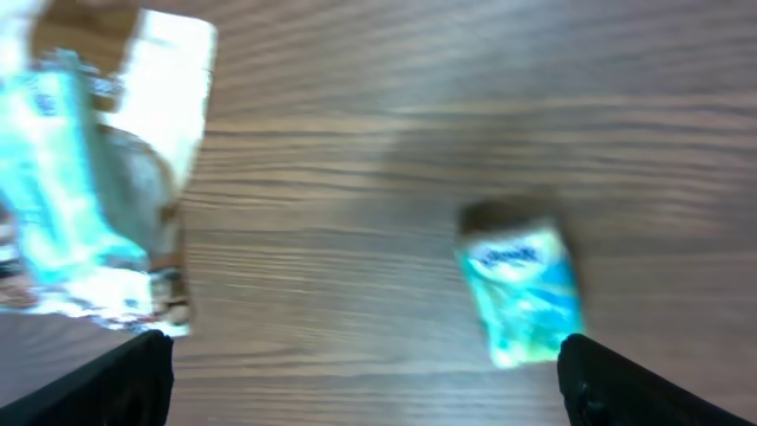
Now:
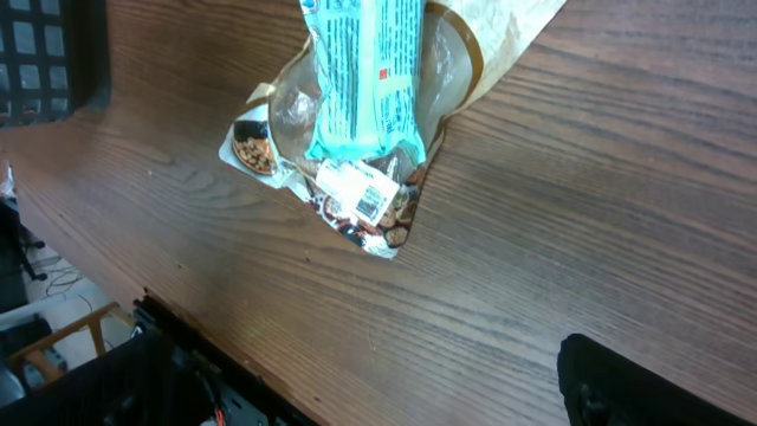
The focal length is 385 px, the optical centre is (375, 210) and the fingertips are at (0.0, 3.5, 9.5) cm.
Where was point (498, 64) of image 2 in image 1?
[179, 154]
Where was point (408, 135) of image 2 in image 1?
[112, 240]
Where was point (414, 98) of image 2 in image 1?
[104, 211]
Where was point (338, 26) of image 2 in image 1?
[16, 171]
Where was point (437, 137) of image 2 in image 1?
[165, 225]
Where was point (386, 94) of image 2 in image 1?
[77, 215]
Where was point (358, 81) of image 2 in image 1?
[53, 210]
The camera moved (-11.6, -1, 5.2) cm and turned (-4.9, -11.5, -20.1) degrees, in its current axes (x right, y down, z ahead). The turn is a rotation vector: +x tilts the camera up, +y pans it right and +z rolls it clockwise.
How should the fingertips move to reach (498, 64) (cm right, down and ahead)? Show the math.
Match in image 1: (179, 154)
Lens distortion: small
Without the rotation = (179, 154) rotated by (4.9, 11.5, 20.1) degrees = (298, 77)
Disparity in x = 298 - 498 = -200 px
Pixels from centre = 298 - 375 = -77 px
Depth = (focal length * move right - pixels from centre * move ahead) / disparity = (385 * (-11.6) - (-77) * 5.2) / (-200) = (-4466 - (-400.4)) / (-200) = -4065.6 / (-200) = 20.3 cm
Right of the camera = (x - centre x) * depth / focal length = (498 - 375) * 20.3 / 385 = 6.5 cm
Down from the camera = (y - centre y) * depth / focal length = (64 - 210) * 20.3 / 385 = -7.7 cm
From the fingertips = (right, down, depth) - fingertips = (6.5, -7.7, 20.3) - (0.0, 3.5, 9.5) = (6.5, -11.2, 10.8) cm
Between the fingers? no
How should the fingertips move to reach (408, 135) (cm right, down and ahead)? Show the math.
Match in image 1: (112, 240)
Lens distortion: small
Without the rotation = (112, 240) rotated by (4.9, 11.5, 20.1) degrees = (221, 136)
Disparity in x = 221 - 408 = -187 px
Pixels from centre = 221 - 375 = -154 px
Depth = (focal length * move right - pixels from centre * move ahead) / disparity = (385 * (-11.6) - (-154) * 5.2) / (-187) = (-4466 - (-800.8)) / (-187) = -3665.2 / (-187) = 19.6 cm
Right of the camera = (x - centre x) * depth / focal length = (408 - 375) * 19.6 / 385 = 1.7 cm
Down from the camera = (y - centre y) * depth / focal length = (135 - 210) * 19.6 / 385 = -3.8 cm
From the fingertips = (right, down, depth) - fingertips = (1.7, -3.8, 19.6) - (0.0, 3.5, 9.5) = (1.7, -7.3, 10.1) cm
Between the fingers? no
